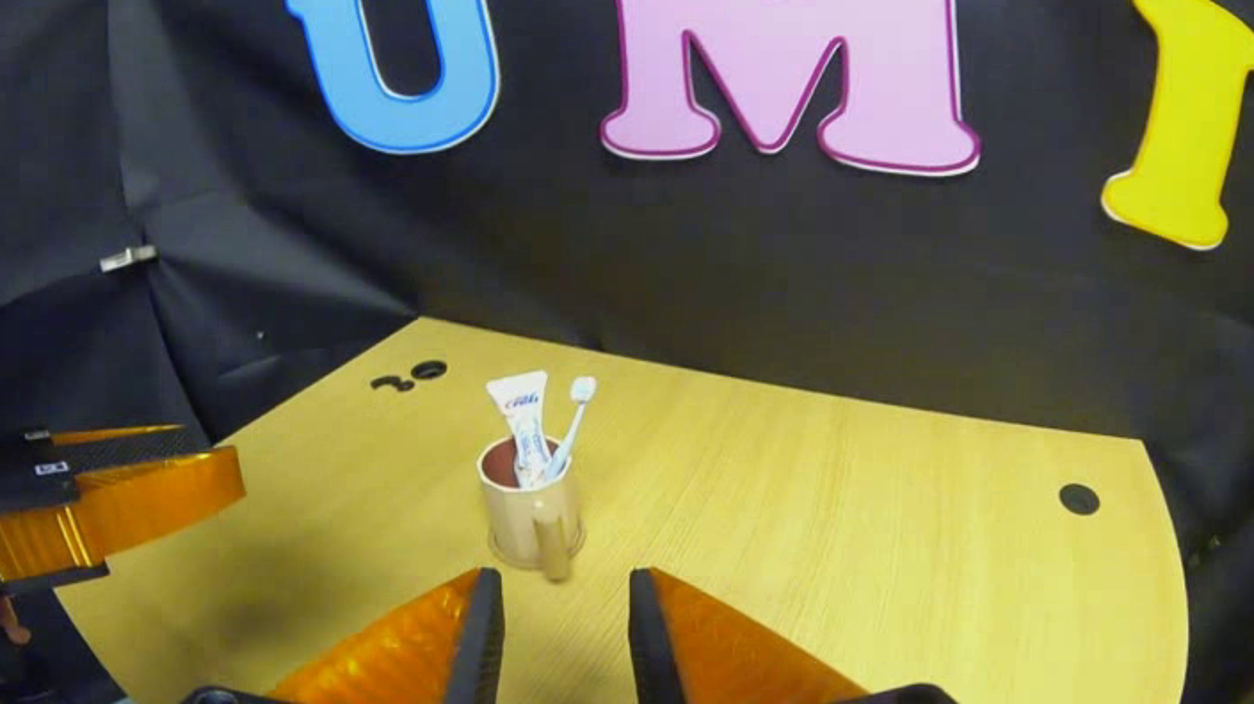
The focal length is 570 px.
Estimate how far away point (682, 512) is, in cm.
50.8
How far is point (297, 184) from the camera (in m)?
0.771
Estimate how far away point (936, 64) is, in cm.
36.7
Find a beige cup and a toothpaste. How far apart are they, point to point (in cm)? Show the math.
Beige cup: pixel (532, 512), depth ≈ 42.6 cm
Toothpaste: pixel (516, 392), depth ≈ 45.7 cm
Offset across the image ≈ 10.7 cm
Depth offset = 45.7 - 42.6 = 3.1 cm
Total distance = √(offset across the image² + depth offset²) = √(10.7² + 3.1²) = 11.1 cm
